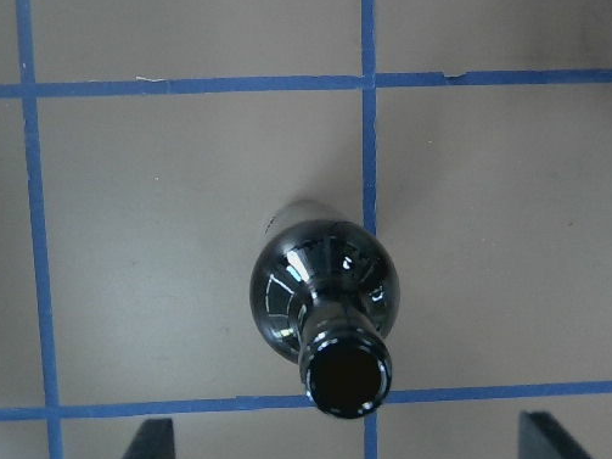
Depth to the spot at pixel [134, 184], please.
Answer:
about 405 mm
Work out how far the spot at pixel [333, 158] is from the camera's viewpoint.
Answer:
about 408 mm
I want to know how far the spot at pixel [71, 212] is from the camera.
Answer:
about 406 mm
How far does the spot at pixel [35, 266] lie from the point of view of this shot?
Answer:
about 410 mm
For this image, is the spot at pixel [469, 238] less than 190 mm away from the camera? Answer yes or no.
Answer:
no
